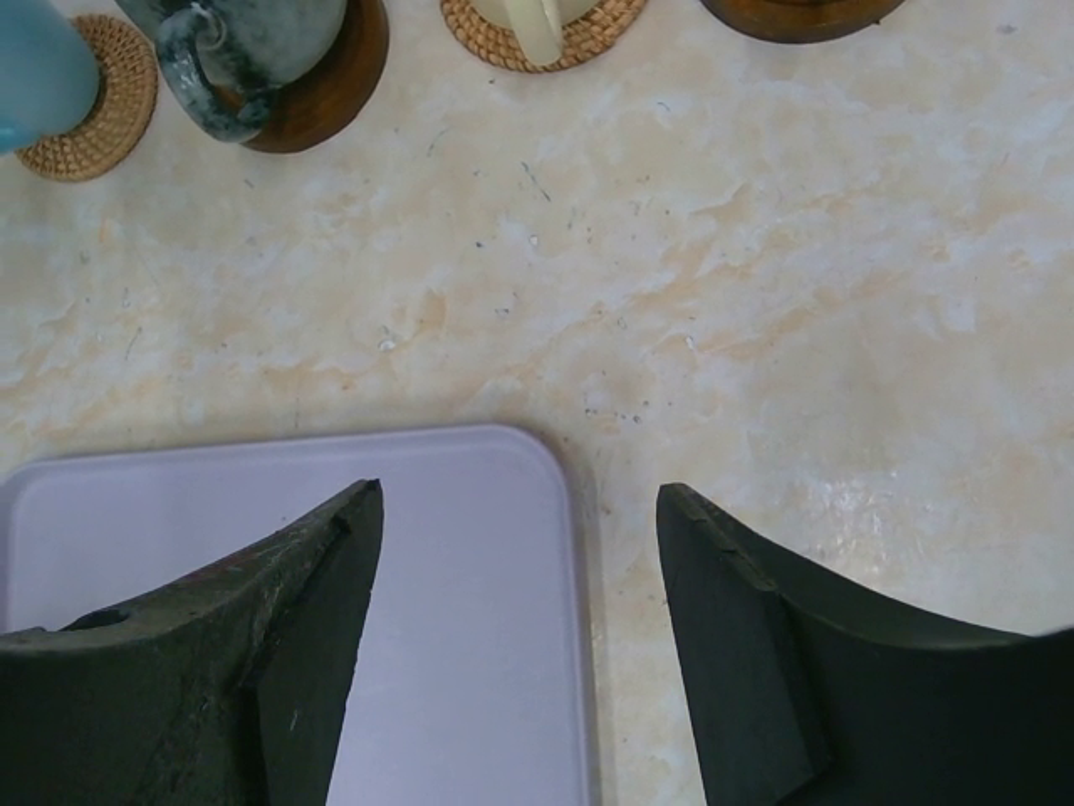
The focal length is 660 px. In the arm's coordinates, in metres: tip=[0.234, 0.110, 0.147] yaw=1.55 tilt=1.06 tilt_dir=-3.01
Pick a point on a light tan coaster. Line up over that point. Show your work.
Light tan coaster: pixel (88, 151)
Spot straight below the gripper: (602, 509)
Error right in the picture ≈ -0.279 m
Error up in the picture ≈ 0.190 m
Picture right, in the arm's axes = (cos(yaw), sin(yaw)) = (cos(1.55), sin(1.55)) = (0.021, 1.000)
Picture up, in the arm's axes = (-sin(yaw), cos(yaw)) = (-1.000, 0.021)
Move = error right * picture right + error up * picture up = -0.279 * (0.021, 1.000) + 0.190 * (-1.000, 0.021) = (-0.196, -0.275) m
New position = tip + move = (0.234, 0.110) + (-0.196, -0.275) = (0.038, -0.165) m
Distance to move = sqrt((-0.196)^2 + (-0.275)^2) = 0.338 m
Lined up before moving (within 0.02 m)? 0.338 >= 0.02, so no
